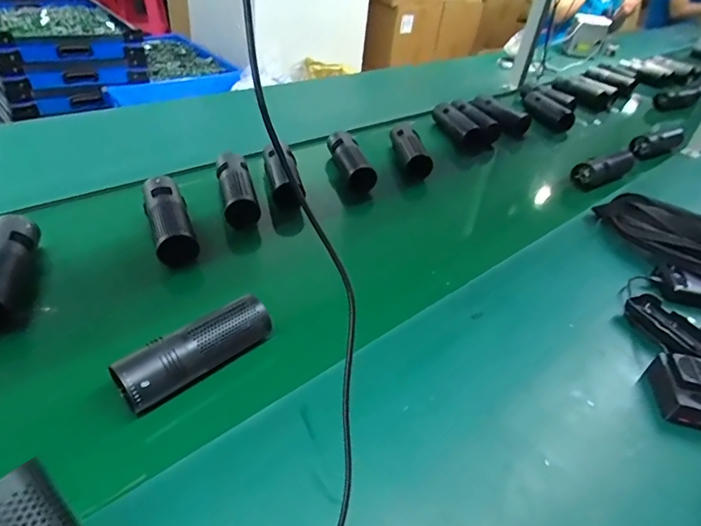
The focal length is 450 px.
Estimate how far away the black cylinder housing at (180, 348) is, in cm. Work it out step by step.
Edges: (120, 391), (266, 307)
Actual size ≈ 17.9 cm
Apparent size = √((266 − 120)² + (391 − 307)²) = 168 px
Depth = focal length × actual size / apparent size = 450 × 17.9 / 168 = 47.9 cm
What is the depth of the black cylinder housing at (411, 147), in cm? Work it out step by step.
Edges: (396, 125), (424, 178)
Actual size ≈ 13.3 cm
Apparent size = √((424 − 396)² + (178 − 125)²) = 60 px
Depth = focal length × actual size / apparent size = 450 × 13.3 / 60 = 99.8 cm
